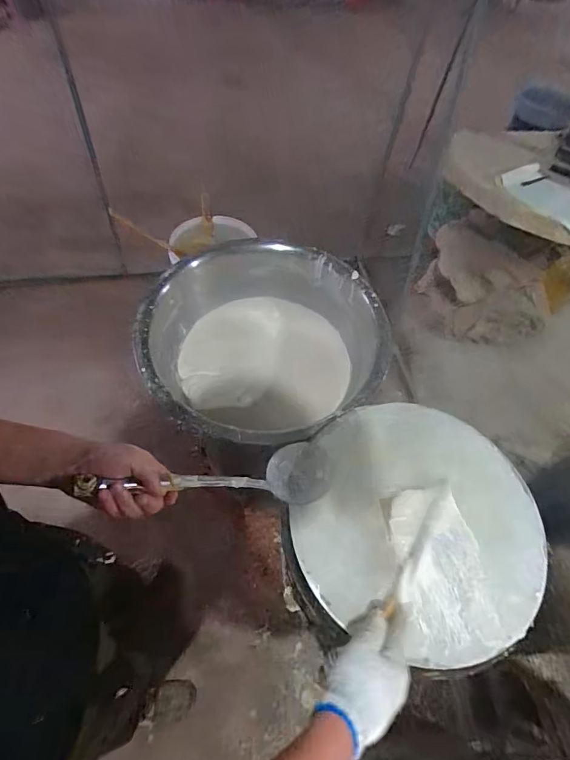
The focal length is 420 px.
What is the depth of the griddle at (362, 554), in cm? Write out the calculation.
Endpoints: (417, 405), (419, 669)
Actual span ≈ 40.6 cm
Apparent span = √((419 - 417)² + (669 - 405)²) = 264 px
Distance from the camera = focal length × actual span / apparent span = 420 × 40.6 / 264 = 64.6 cm
